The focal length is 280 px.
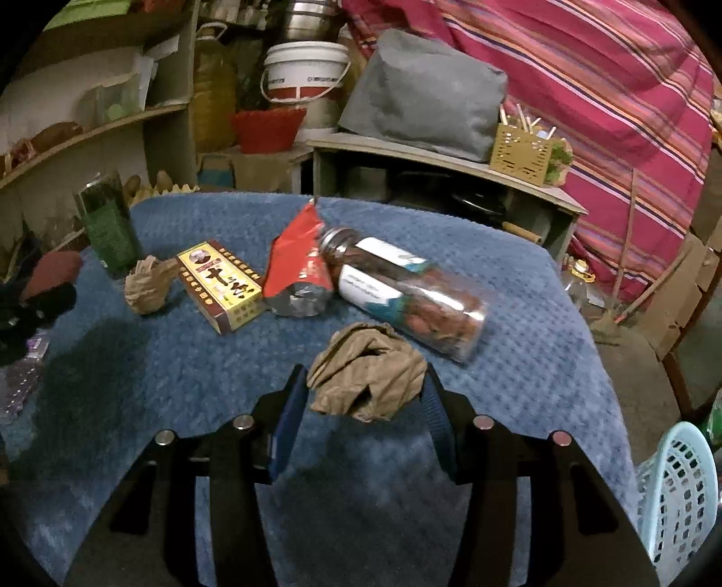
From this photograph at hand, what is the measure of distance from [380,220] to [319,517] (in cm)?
32.4

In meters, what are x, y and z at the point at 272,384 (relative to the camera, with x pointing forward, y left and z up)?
(0.171, 0.059, -0.058)

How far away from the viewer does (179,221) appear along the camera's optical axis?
0.328 metres

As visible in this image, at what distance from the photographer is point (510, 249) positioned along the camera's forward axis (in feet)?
1.084

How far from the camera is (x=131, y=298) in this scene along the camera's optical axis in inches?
7.12

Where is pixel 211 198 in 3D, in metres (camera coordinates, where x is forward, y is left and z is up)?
(0.374, 0.239, 0.155)

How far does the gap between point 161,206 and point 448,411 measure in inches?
19.83

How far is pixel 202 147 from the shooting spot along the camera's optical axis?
2.165 feet

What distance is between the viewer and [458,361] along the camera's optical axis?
0.191 m

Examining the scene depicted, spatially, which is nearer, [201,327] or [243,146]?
[201,327]

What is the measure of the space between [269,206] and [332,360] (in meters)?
0.307

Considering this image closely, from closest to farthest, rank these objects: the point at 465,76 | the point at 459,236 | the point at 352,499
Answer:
the point at 352,499 < the point at 459,236 < the point at 465,76

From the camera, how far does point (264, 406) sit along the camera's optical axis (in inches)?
3.30

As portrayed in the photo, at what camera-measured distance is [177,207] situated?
0.357 metres

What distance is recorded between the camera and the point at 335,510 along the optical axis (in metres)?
0.113

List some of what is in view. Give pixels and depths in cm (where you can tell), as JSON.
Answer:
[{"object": "torn red packet", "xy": [298, 271], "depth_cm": 19.0}, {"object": "light blue perforated basket", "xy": [677, 492]}, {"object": "clear jar", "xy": [406, 289]}, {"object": "crumpled brown paper ball", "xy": [370, 357], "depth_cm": 10.7}]

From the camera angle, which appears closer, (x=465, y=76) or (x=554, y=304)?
(x=554, y=304)

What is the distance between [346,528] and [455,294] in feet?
0.534
